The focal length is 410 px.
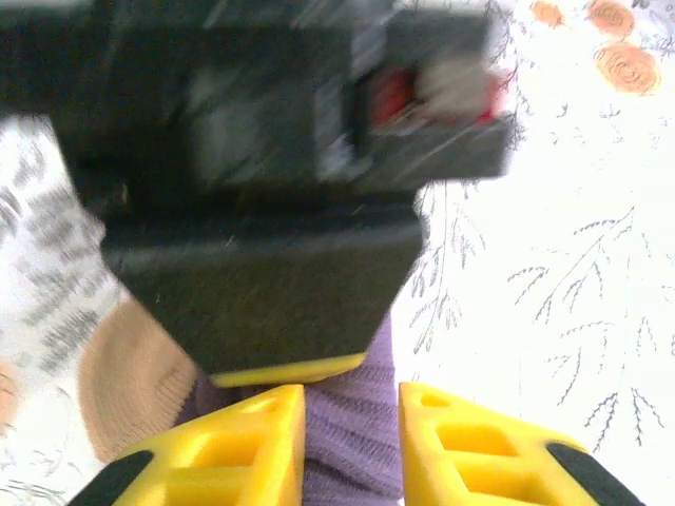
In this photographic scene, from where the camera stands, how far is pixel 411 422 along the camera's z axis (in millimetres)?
73

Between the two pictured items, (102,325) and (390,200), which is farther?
(102,325)

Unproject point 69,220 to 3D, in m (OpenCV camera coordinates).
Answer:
(-0.114, -0.014, 0.170)

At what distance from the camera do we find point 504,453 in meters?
0.068

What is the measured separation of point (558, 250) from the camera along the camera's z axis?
18.0 centimetres

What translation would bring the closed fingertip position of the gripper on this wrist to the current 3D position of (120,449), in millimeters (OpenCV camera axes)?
(-75, 31, 42)

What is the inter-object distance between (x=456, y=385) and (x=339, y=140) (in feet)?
0.434

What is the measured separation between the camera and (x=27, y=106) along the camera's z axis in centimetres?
3.9

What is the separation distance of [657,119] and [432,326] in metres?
0.171

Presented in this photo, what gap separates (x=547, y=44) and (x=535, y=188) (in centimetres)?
9.8

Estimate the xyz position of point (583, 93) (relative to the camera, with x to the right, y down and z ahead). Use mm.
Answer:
(129, -86, 217)

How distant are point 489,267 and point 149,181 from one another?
0.144m

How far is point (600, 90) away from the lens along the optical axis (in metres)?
0.218

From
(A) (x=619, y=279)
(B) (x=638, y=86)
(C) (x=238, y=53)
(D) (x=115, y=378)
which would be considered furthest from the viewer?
(B) (x=638, y=86)

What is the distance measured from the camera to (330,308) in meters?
0.085

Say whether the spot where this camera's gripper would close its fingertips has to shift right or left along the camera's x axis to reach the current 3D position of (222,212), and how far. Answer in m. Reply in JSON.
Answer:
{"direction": "left", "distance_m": 0.023}

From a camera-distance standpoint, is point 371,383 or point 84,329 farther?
point 84,329

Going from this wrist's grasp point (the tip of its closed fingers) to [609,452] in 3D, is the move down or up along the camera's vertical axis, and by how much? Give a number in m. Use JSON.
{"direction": "down", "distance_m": 0.039}

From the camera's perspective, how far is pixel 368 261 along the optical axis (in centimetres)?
7.9

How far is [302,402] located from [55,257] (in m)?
0.133

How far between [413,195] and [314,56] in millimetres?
44

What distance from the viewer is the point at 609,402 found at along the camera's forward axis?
0.157m

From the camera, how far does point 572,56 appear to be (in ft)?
0.744

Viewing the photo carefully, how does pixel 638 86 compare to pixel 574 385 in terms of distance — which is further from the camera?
pixel 638 86

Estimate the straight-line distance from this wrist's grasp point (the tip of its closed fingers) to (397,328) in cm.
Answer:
7.2

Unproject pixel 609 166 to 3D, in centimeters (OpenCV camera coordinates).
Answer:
(13.2, -4.3, 20.0)

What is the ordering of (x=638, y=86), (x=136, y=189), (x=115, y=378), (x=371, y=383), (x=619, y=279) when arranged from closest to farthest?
(x=136, y=189) < (x=371, y=383) < (x=115, y=378) < (x=619, y=279) < (x=638, y=86)
